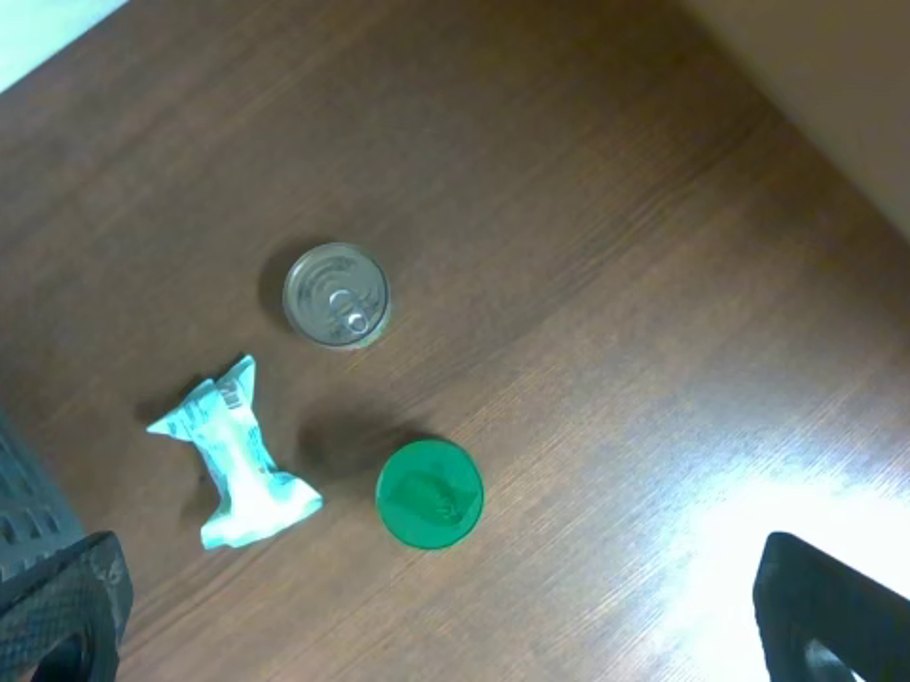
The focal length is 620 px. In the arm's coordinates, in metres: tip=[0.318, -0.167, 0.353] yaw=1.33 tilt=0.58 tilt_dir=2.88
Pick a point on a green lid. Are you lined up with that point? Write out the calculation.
Green lid: at (427, 489)
Spot straight below the gripper: (440, 469)
Offset right in the picture ~ -0.007 m
Offset up in the picture ~ -0.012 m
Picture right, in the arm's axes = (cos(yaw), sin(yaw)) = (cos(1.33), sin(1.33)) = (0.238, 0.971)
Picture up, in the arm's axes = (-sin(yaw), cos(yaw)) = (-0.971, 0.238)
Move = offset right * picture right + offset up * picture up = -0.007 * (0.238, 0.971) + (-0.012) * (-0.971, 0.238) = (0.010, -0.010) m
Goal = tip + move = (0.318, -0.167) + (0.010, -0.010) = (0.328, -0.177) m
Distance to move = sqrt(0.010**2 + (-0.010)**2) = 0.014 m
Lined up (within 0.02 m)? 0.014 < 0.02, so yes
